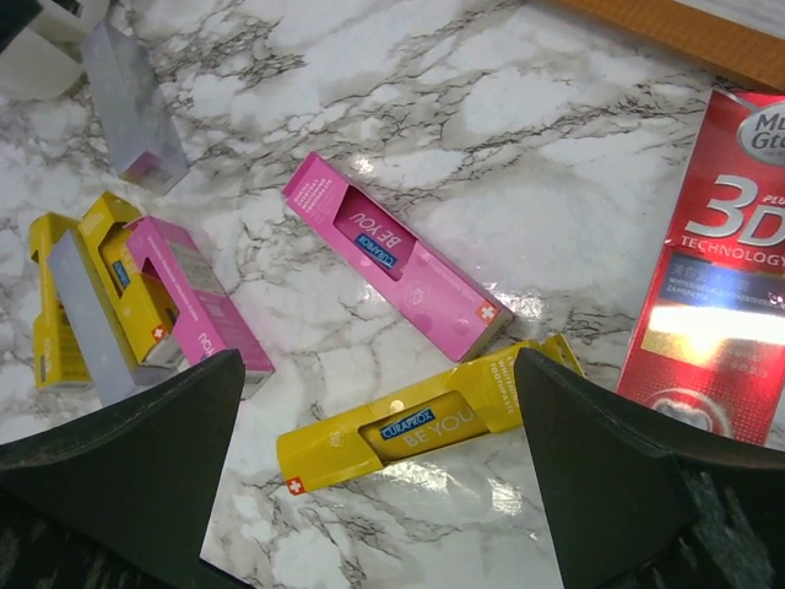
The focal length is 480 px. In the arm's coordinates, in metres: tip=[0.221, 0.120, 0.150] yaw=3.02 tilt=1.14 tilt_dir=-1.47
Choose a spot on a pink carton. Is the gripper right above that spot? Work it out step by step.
Pink carton: pixel (454, 312)
Spot straight below the gripper: (473, 375)
Offset right in the image ≈ -0.010 m
Offset up in the image ≈ 0.033 m
Image right, in the arm's axes = (cos(yaw), sin(yaw)) = (cos(3.02), sin(3.02)) = (-0.993, 0.121)
Image up, in the arm's axes = (-sin(yaw), cos(yaw)) = (-0.121, -0.993)
Move = offset right × image right + offset up × image up = -0.010 × (-0.993, 0.121) + 0.033 × (-0.121, -0.993) = (0.006, -0.034) m
Target = tip + move = (0.221, 0.120) + (0.006, -0.034) = (0.227, 0.086) m
Length of the move = √(0.006² + (-0.034)²) = 0.035 m
Lined up (within 0.02 m)? 0.035 ≥ 0.02, so no
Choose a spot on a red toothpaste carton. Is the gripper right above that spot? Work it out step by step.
Red toothpaste carton: pixel (704, 365)
Spot straight below the gripper: (473, 375)
Offset right in the image ≈ 0.097 m
Offset up in the image ≈ 0.000 m
Image right, in the arm's axes = (cos(yaw), sin(yaw)) = (cos(3.02), sin(3.02)) = (-0.993, 0.121)
Image up, in the arm's axes = (-sin(yaw), cos(yaw)) = (-0.121, -0.993)
Move = offset right × image right + offset up × image up = 0.097 × (-0.993, 0.121) + 0.000 × (-0.121, -0.993) = (-0.096, 0.012) m
Target = tip + move = (0.221, 0.120) + (-0.096, 0.012) = (0.125, 0.132) m
Length of the move = √((-0.096)² + 0.012²) = 0.097 m
Lined up (within 0.02 m)? 0.097 ≥ 0.02, so no
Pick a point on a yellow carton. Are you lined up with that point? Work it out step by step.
Yellow carton: pixel (470, 401)
Spot straight below the gripper: (473, 375)
Offset right in the image ≈ -0.004 m
Offset up in the image ≈ -0.013 m
Image right, in the arm's axes = (cos(yaw), sin(yaw)) = (cos(3.02), sin(3.02)) = (-0.993, 0.121)
Image up, in the arm's axes = (-sin(yaw), cos(yaw)) = (-0.121, -0.993)
Move = offset right × image right + offset up × image up = -0.004 × (-0.993, 0.121) + (-0.013) × (-0.121, -0.993) = (0.006, 0.012) m
Target = tip + move = (0.221, 0.120) + (0.006, 0.012) = (0.227, 0.132) m
Length of the move = √(0.006² + 0.012²) = 0.013 m
Lined up (within 0.02 m)? 0.013 < 0.02, so yes
